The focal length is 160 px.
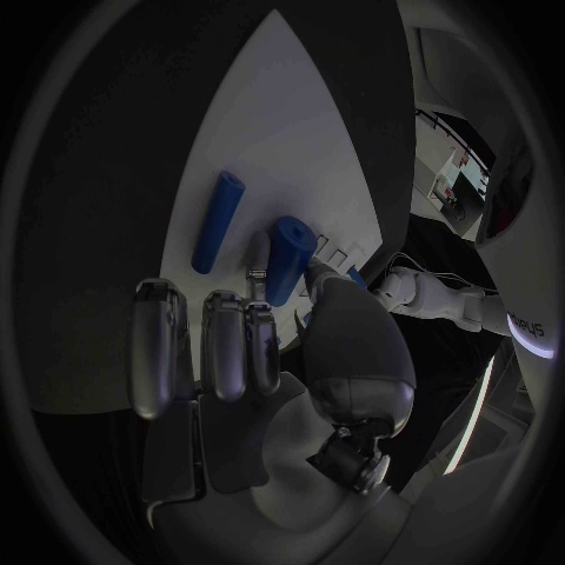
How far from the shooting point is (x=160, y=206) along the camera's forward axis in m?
0.070

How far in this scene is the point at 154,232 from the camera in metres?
0.076

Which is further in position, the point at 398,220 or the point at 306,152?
the point at 398,220

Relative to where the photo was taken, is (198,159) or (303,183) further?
(303,183)

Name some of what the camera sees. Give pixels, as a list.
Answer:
- blue peg (285,258)

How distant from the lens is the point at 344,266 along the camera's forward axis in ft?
0.828

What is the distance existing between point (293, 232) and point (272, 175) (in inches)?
1.45

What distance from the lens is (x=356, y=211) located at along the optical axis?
0.172m

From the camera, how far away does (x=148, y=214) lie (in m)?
0.068

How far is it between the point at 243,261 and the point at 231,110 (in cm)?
8.9

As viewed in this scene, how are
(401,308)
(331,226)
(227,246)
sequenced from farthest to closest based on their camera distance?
(401,308) → (331,226) → (227,246)

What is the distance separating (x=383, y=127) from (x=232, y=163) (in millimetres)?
146

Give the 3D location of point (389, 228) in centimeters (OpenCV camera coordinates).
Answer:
(24.4, -9.4, 29.5)

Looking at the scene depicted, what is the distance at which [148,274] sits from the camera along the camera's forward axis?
89mm

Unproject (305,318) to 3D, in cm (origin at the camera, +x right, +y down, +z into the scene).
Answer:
(5.5, 6.1, 32.6)

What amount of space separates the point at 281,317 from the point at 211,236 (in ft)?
0.683

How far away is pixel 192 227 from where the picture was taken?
0.085 m

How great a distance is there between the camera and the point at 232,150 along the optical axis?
0.069 meters
